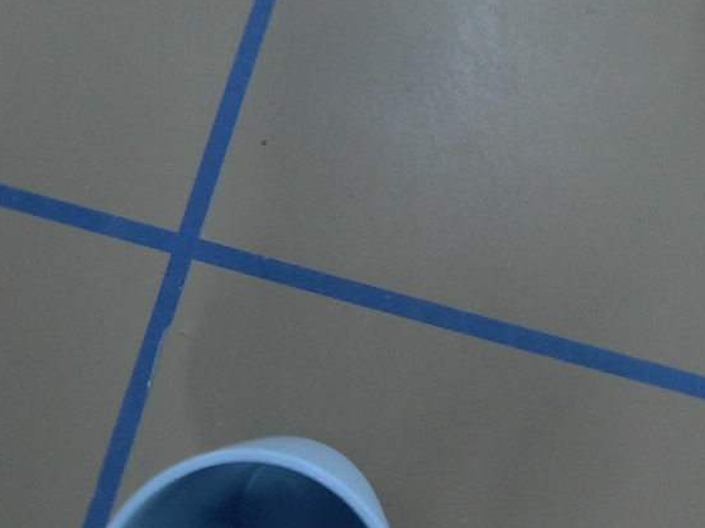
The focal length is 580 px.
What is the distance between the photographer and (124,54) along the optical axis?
0.280 meters

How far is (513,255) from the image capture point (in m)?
0.269

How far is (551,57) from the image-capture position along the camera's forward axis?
28.5 centimetres

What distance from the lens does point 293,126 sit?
277 millimetres

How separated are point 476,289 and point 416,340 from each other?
36 millimetres

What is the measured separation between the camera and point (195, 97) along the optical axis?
0.911ft

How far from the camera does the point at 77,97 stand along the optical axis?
0.906ft

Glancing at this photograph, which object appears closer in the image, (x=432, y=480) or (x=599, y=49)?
(x=432, y=480)

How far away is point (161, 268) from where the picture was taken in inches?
10.42

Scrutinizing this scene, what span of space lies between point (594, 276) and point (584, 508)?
10.3 centimetres

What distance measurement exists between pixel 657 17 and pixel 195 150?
0.235 m

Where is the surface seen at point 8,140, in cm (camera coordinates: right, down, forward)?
(-16.1, -5.8, 27.2)

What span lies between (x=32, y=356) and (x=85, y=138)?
103 mm

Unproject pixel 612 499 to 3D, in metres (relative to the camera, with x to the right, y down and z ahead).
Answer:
(0.114, 0.103, 0.254)

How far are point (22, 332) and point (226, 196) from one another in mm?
110

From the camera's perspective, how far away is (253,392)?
25.7 cm

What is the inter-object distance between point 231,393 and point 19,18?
20.8 centimetres

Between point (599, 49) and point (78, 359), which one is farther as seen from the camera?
point (599, 49)

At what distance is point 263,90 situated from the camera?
27.9 cm

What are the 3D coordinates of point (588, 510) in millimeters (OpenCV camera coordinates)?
(103, 108, 253)

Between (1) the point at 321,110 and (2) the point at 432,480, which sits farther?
(1) the point at 321,110
